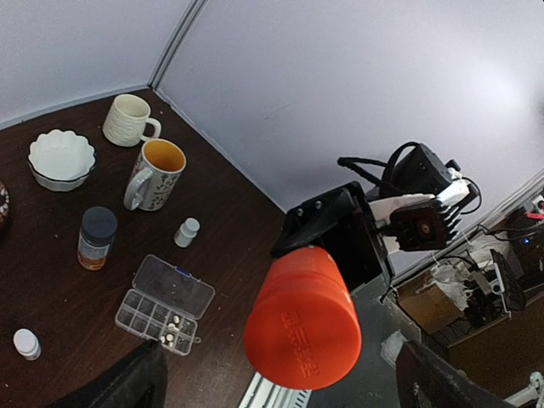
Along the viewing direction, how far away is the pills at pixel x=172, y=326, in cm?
roughly 41.6 centimeters
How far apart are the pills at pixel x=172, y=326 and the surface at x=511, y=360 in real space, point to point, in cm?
roughly 289.5 centimeters
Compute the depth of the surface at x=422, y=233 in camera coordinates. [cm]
roughly 19.2 centimeters
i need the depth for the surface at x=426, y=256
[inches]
roughly 31.3 inches
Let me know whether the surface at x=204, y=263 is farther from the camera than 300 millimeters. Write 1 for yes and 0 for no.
1
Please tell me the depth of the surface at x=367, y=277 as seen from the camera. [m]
roughly 0.242 meters
